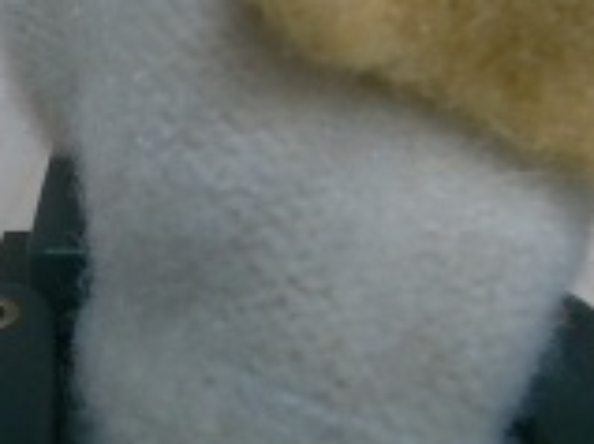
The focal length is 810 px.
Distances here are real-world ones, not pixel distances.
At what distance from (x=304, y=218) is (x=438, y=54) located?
0.01 m

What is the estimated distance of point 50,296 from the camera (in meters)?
0.08

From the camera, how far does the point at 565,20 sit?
0.06 m

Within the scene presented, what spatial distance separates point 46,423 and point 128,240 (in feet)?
0.05

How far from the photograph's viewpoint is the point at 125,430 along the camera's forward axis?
0.07m

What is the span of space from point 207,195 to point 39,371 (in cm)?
2.3

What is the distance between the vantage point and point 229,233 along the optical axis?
6.0 centimetres

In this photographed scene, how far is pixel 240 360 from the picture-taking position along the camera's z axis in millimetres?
62

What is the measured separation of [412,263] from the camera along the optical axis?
5.9 cm

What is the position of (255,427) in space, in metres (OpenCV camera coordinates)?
(-0.003, 0.015, 0.062)

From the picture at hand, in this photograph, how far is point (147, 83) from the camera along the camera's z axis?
62 millimetres

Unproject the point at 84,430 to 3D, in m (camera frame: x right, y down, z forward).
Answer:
(-0.019, 0.018, 0.070)

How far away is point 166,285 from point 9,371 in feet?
0.06

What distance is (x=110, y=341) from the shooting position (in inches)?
2.68

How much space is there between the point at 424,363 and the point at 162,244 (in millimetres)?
21

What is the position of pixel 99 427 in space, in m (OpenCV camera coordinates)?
(-0.017, 0.018, 0.068)

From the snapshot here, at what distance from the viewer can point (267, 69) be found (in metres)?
0.06
